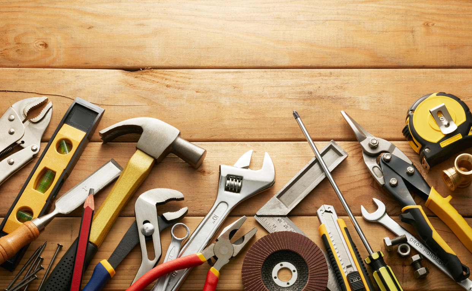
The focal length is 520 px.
Query: How wide is the yellow hammer handle at (120, 195) where the fingers would close on it? Roughly is fine. Tell me briefly.
Result: The true width of the yellow hammer handle at (120, 195) is 0.03m.
Query: Looking at this picture, how long is the screwdriver shaft? Roughly is fine. Tell me briefly.
Result: At full length, the screwdriver shaft measures close to 0.22m.
Query: How much does the metal tool head at (156, 139) measure along its longest side? Roughly is fine. Tell me briefly.
Result: A ruler laid along the metal tool head at (156, 139) would read about 0.15m.
Query: What's the span of the flap sanding disc along its longest direction? Roughly is fine. Tell me briefly.
Result: The estimate for the length of the flap sanding disc is 0.11m.
